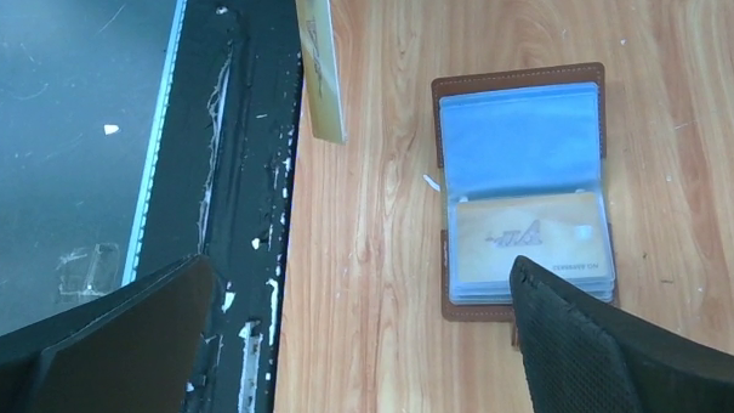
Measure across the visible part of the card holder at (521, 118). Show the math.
Physical span ≈ 9.6 cm
Edge pixels: (444, 198), (600, 189)
Span in the image = sqrt((600 - 444)^2 + (198 - 189)^2) = 156 px
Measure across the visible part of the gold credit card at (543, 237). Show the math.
Physical span ≈ 8.8 cm
Edge pixels: (454, 243), (604, 234)
Span in the image = sqrt((604 - 454)^2 + (243 - 234)^2) = 150 px
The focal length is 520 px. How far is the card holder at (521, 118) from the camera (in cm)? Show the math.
Distance = focal length * physical span / span in the image = 520 * 9.6 / 156 = 32.0 cm
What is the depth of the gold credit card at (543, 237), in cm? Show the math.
Distance = focal length * physical span / span in the image = 520 * 8.8 / 150 = 30.5 cm
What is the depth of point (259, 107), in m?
0.419
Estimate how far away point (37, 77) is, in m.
0.495
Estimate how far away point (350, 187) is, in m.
0.375
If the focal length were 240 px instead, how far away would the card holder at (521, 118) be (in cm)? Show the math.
Distance = focal length * physical span / span in the image = 240 * 9.6 / 156 = 14.8 cm
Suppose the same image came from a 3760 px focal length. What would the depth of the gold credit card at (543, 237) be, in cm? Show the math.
Distance = focal length * physical span / span in the image = 3760 * 8.8 / 150 = 220.6 cm
